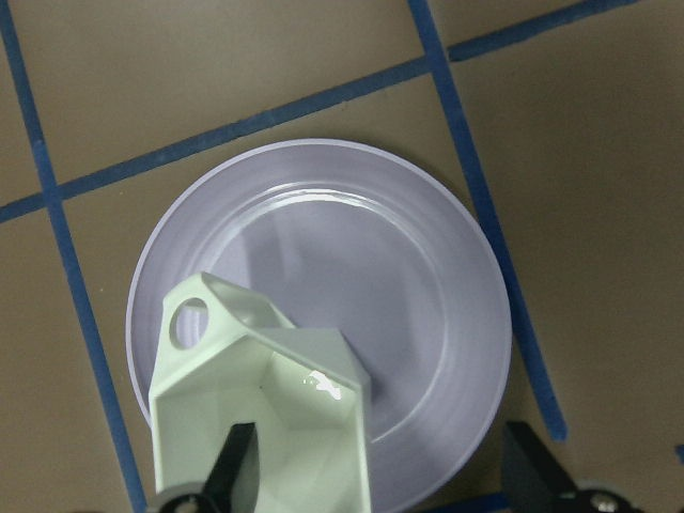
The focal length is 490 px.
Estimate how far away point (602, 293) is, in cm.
28.5
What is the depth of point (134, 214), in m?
0.31
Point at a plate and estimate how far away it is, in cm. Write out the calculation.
Pixel: (357, 243)
Edges: (150, 238), (505, 381)
Apparent span = sqrt((505 - 150)**2 + (381 - 238)**2) = 383 px
True span ~ 21.9 cm
Depth = focal length * true span / apparent span = 490 * 21.9 / 383 = 28.0 cm
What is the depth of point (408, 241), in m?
0.29
